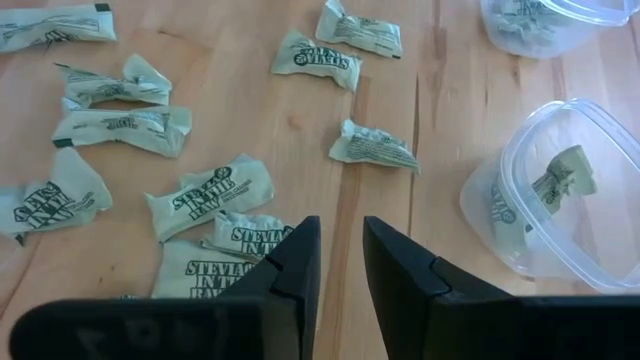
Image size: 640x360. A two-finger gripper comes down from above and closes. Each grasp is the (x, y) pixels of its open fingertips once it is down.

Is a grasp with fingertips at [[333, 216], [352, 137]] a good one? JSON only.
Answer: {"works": false, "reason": "slips"}

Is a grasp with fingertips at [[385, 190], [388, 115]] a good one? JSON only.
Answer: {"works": true}

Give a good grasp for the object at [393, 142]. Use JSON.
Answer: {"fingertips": [[377, 188], [383, 113]]}

